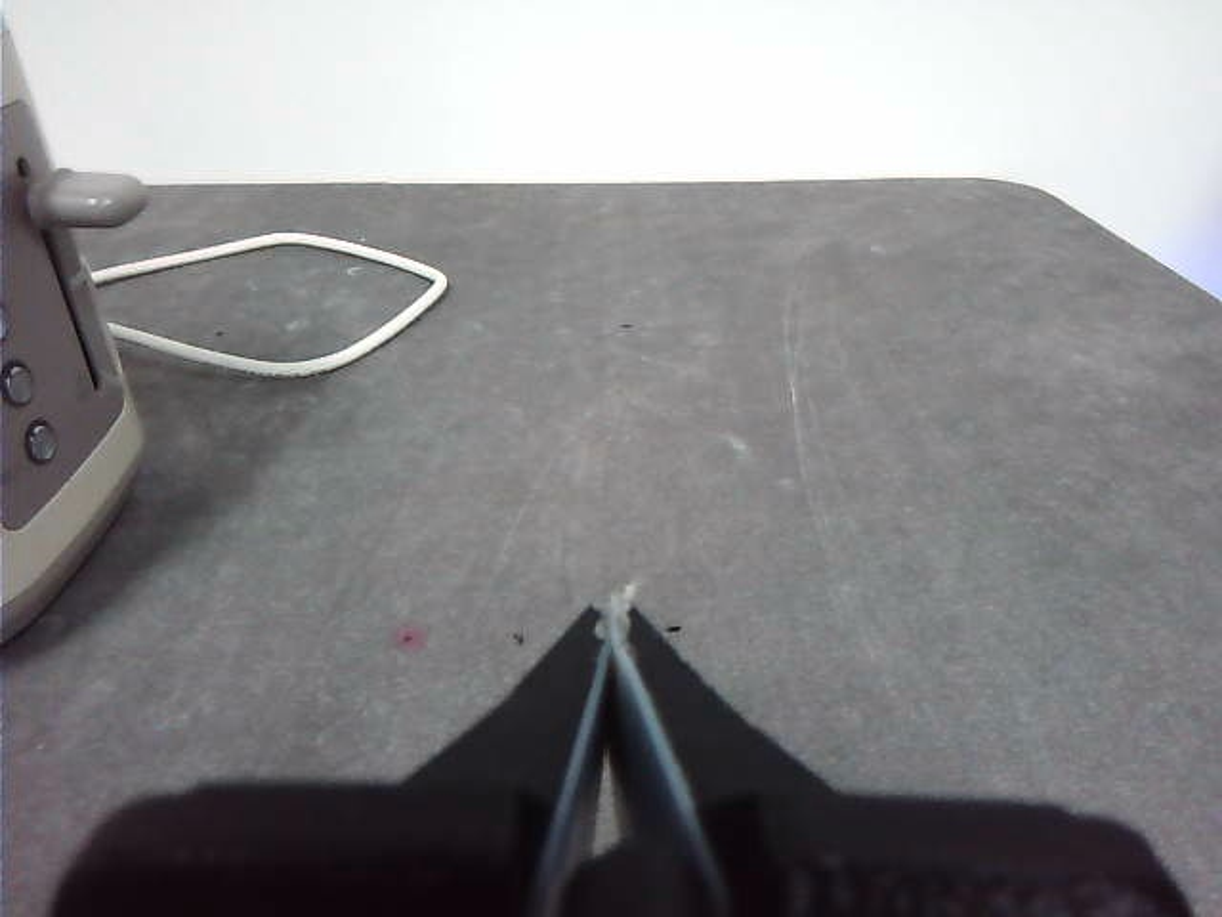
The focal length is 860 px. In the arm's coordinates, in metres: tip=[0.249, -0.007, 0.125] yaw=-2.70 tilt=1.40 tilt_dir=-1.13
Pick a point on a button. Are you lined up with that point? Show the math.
Button: at (41, 434)
Where the gripper would land if lowered vertically: below the image
Gap right in the image ≈ -0.181 m
Gap up in the image ≈ 0.134 m
Image right, in the arm's axes = (cos(yaw), sin(yaw)) = (cos(-2.70), sin(-2.70)) = (-0.904, -0.427)
Image up, in the arm's axes = (-sin(yaw), cos(yaw)) = (0.427, -0.904)
Move = gap right * image right + gap up * image up = -0.181 * (-0.904, -0.427) + 0.134 * (0.427, -0.904) = (0.221, -0.044) m
Target = tip + move = (0.249, -0.007) + (0.221, -0.044) = (0.470, -0.051) m
Distance to move = sqrt(0.221^2 + (-0.044)^2) = 0.225 m
Lined up (within 0.02 m)? 0.225 >= 0.02, so no
